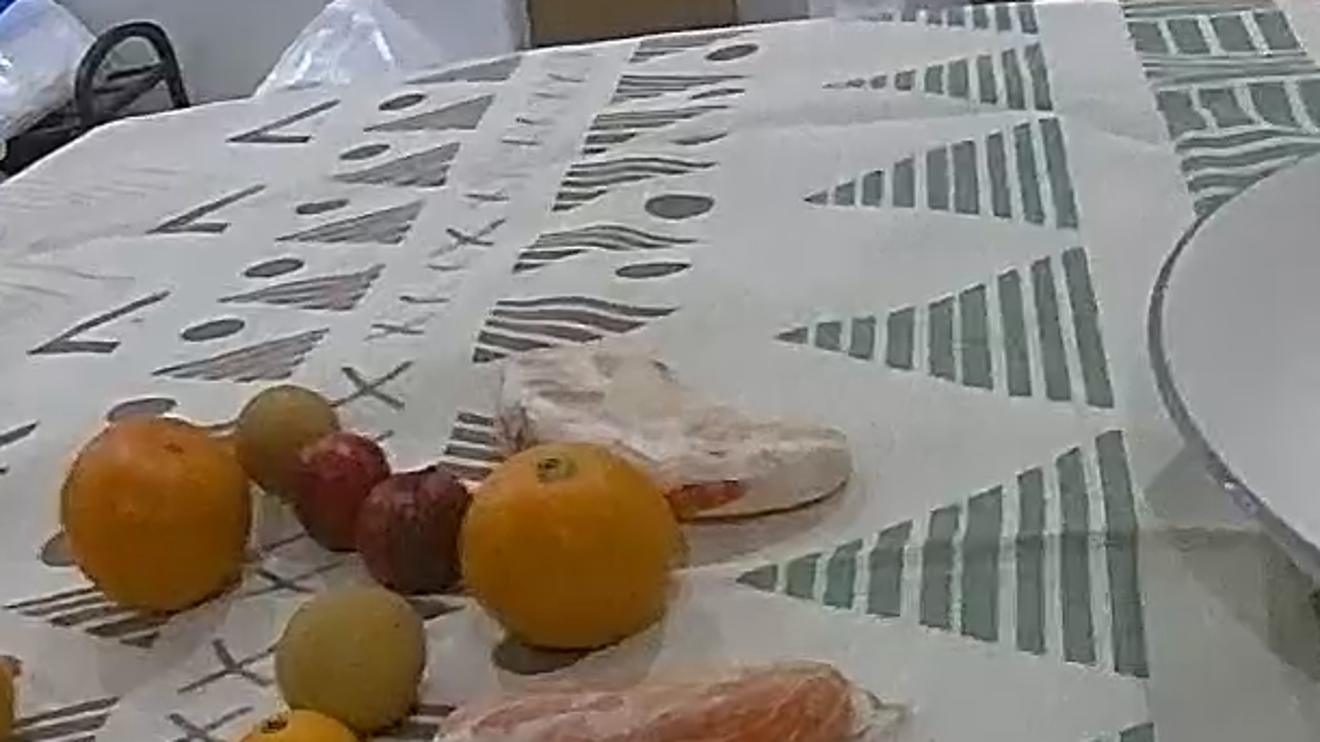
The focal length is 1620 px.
<question>To tow the yellow-green fruit seen at (351, 652) toward the nearer side edge of the picture, do you pull it left?
1) no 2) yes</question>
<answer>2)</answer>
<question>Suppose a robot must pull the yellow-green fruit seen at (351, 652), not push it, so it ends up further off-centre in the image. Which side of the yellow-green fruit seen at (351, 652) should the gripper hold, left or right?
1) right 2) left</question>
<answer>2)</answer>
<question>Cropping in from just one edge, from which edge, top or bottom, would the yellow-green fruit seen at (351, 652) survive longer than the big orange seen at (159, 496)?
1) bottom 2) top</question>
<answer>2)</answer>
